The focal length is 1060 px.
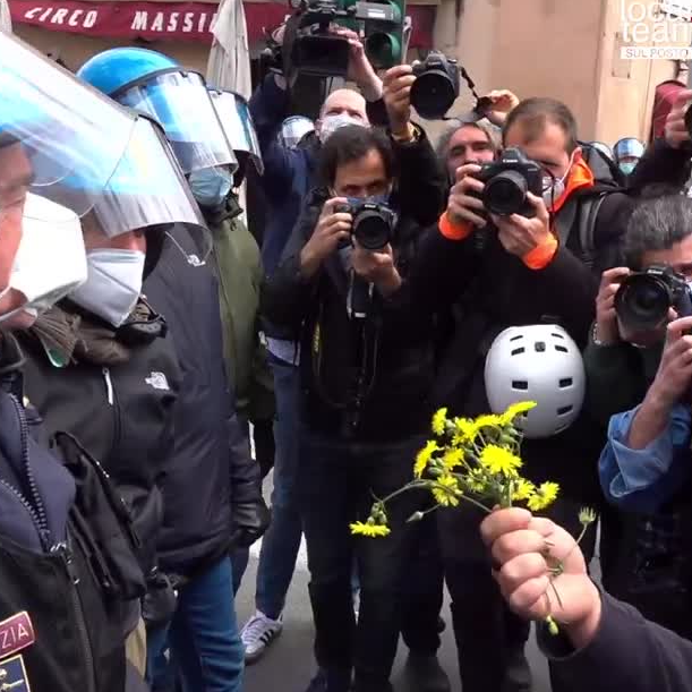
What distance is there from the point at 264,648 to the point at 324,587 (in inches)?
28.4

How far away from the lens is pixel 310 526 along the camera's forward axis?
3.09 metres

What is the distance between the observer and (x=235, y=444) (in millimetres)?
2623

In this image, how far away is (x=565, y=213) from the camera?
2894mm

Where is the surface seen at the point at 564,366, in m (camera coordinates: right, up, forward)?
(0.52, -0.05, 2.52)

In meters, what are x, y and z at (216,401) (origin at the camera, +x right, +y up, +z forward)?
(-0.30, -0.13, 2.45)

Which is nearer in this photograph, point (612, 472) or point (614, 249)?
point (612, 472)

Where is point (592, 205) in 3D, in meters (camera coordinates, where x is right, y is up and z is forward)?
(0.67, 0.38, 2.88)

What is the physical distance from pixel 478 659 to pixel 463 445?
1.88m

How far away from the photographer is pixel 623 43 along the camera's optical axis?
8.19 metres

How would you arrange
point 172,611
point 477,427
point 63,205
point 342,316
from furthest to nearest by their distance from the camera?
point 342,316, point 172,611, point 63,205, point 477,427

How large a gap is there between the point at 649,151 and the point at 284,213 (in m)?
1.49

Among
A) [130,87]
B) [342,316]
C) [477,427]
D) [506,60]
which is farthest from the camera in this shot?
[506,60]

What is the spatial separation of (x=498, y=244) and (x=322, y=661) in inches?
54.8

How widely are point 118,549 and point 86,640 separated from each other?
196 millimetres

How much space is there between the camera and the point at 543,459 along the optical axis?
105 inches

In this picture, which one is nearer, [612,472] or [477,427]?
[477,427]

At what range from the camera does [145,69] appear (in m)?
2.52

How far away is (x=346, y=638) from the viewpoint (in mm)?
3199

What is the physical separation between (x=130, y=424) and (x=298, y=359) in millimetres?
1405

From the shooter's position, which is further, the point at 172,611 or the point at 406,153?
the point at 406,153

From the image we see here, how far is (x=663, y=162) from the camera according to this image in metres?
2.91

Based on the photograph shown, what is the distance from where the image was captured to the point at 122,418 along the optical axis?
1864 millimetres
